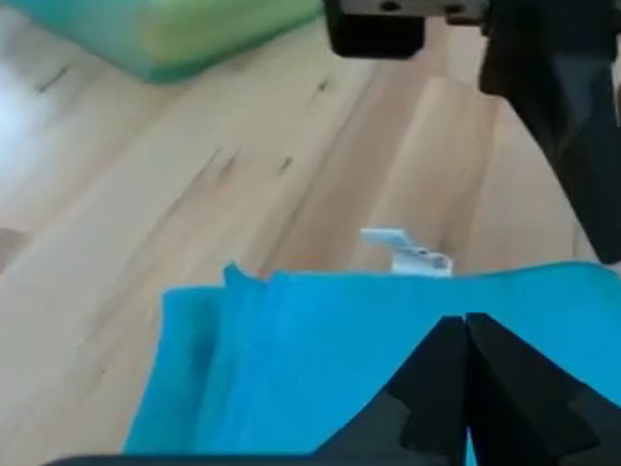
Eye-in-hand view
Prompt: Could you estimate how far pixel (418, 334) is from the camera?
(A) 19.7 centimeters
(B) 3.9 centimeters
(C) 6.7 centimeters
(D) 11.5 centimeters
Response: A

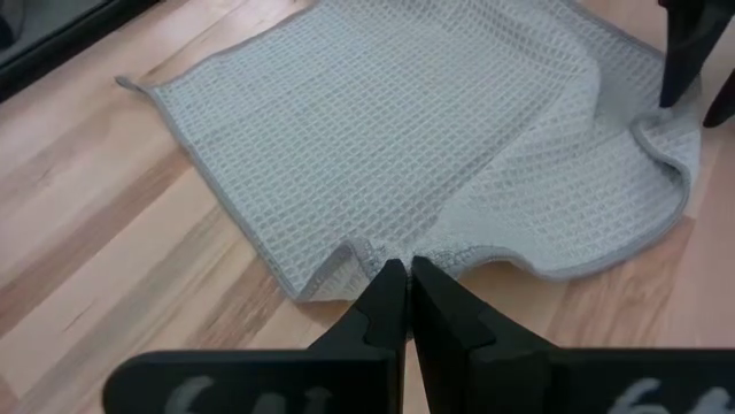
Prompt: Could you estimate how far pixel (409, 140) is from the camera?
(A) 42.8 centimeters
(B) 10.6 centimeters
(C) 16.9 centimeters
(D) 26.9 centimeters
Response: D

